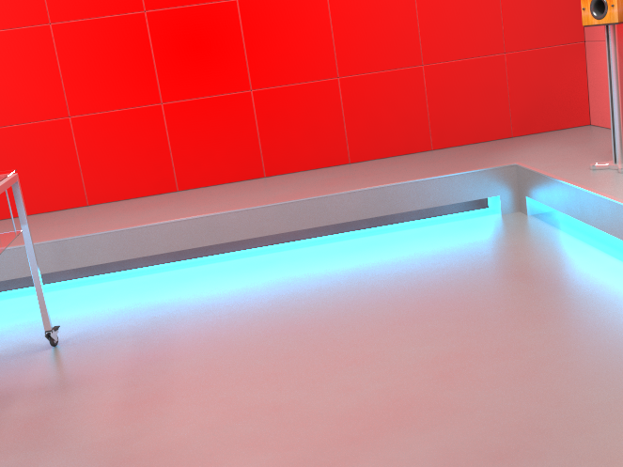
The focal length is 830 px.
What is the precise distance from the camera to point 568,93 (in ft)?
16.2

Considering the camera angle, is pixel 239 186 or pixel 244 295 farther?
pixel 239 186

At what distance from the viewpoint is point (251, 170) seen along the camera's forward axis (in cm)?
478

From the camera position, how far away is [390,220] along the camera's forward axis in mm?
4328

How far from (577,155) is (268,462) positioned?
8.70ft

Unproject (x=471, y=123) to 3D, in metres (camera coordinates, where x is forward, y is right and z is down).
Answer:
(4.89, 0.95, -0.65)

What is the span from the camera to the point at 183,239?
400 centimetres

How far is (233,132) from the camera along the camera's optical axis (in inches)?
186

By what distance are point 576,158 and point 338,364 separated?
2.02 metres

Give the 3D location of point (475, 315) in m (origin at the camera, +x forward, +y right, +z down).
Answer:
(2.89, 0.57, 0.28)

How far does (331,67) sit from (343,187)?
89 centimetres

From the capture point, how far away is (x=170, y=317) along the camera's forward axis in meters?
3.37

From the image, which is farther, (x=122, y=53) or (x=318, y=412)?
(x=122, y=53)

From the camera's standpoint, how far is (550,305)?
2868 millimetres

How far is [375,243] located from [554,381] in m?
1.77

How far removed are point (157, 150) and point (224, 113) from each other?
43 centimetres

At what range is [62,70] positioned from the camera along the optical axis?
4526mm

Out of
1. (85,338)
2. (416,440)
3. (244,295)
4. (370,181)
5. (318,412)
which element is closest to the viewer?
(416,440)

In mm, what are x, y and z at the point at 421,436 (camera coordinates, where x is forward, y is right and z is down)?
(2119, 280, 516)

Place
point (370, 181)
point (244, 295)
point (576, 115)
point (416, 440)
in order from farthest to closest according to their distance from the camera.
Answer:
point (576, 115)
point (370, 181)
point (244, 295)
point (416, 440)

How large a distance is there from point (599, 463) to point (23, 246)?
288cm

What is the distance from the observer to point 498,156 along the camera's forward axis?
440cm

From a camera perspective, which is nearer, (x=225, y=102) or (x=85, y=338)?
(x=85, y=338)
